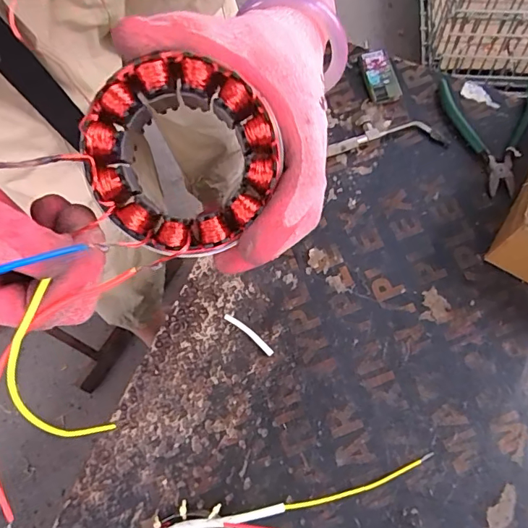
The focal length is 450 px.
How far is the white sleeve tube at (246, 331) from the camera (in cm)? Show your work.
Edges: (225, 314), (273, 355)
Physical size ≈ 6.3 cm
Apparent size = √((273 - 225)² + (355 - 314)²) = 63 px
Distance = focal length × physical size / apparent size = 450 × 6.3 / 63 = 45.0 cm
